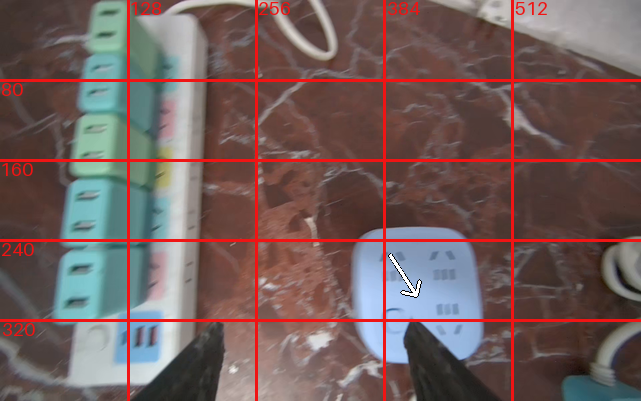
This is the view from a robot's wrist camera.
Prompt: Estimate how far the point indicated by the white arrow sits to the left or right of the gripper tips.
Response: 8.7 centimeters right

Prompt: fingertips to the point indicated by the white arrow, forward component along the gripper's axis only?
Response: about 7.0 centimeters

